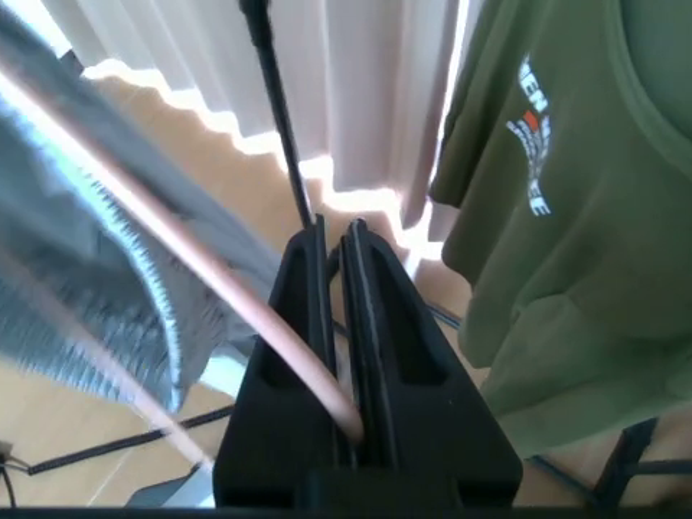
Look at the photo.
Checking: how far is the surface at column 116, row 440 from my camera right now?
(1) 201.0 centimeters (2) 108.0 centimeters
2
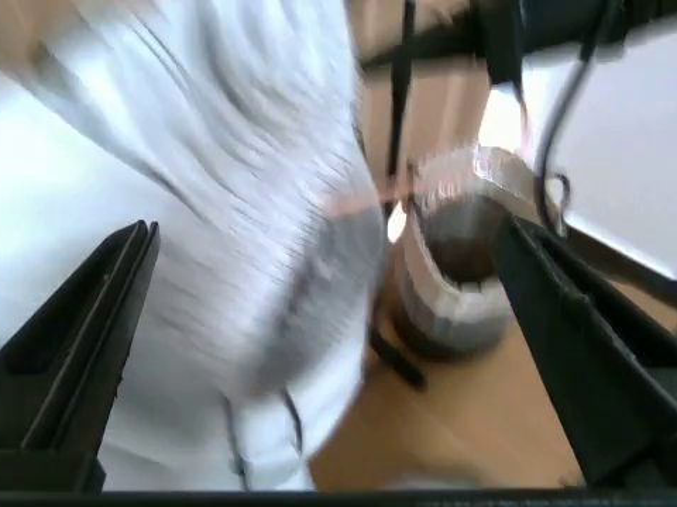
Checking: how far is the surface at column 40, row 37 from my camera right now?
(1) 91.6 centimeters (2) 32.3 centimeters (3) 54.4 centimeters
3
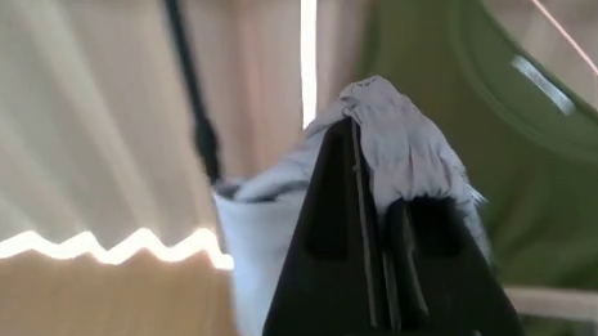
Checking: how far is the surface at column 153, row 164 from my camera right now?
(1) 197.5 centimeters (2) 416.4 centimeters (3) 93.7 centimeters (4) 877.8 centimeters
3
